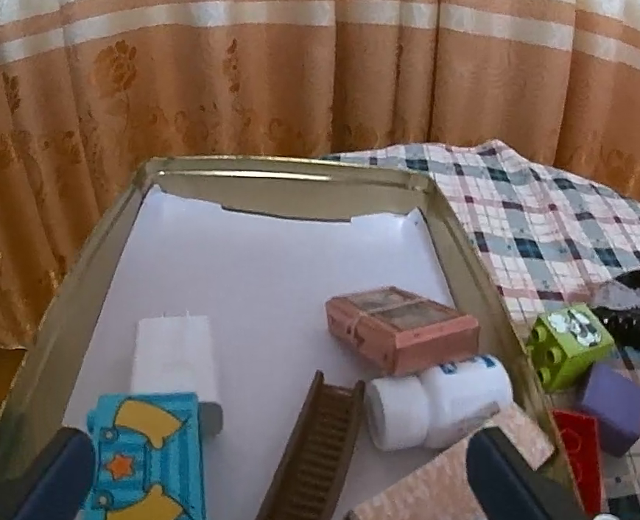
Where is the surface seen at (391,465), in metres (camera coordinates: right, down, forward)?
(0.030, 0.081, 0.165)

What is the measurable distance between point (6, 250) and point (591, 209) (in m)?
0.987

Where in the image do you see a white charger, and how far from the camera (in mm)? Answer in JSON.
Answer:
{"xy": [174, 355], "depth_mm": 181}

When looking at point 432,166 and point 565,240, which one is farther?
point 432,166

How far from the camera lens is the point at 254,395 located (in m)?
0.194

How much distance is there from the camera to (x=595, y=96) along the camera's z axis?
0.538m

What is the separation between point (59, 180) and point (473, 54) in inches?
26.54

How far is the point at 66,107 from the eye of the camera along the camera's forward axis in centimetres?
61.1

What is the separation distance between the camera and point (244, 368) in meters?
0.206

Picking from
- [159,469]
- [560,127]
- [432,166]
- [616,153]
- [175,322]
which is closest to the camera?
[159,469]

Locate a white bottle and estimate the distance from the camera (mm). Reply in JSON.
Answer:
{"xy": [434, 401], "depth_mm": 163}

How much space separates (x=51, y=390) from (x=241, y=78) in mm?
518

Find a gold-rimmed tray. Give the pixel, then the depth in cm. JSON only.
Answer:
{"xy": [476, 271], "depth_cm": 22.3}

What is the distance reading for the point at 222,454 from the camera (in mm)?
167

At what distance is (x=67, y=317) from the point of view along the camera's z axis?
0.593ft

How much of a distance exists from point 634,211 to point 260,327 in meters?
0.388

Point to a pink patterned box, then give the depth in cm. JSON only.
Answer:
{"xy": [428, 507], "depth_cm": 11.6}

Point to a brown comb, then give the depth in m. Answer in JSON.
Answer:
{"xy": [303, 488], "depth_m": 0.146}

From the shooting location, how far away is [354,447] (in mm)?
171

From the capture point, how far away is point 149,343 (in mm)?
184

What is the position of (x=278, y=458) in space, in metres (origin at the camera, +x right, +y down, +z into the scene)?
(-0.016, 0.080, 0.169)

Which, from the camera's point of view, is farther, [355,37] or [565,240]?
[355,37]

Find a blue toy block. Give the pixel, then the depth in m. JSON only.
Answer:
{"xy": [148, 496], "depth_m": 0.118}
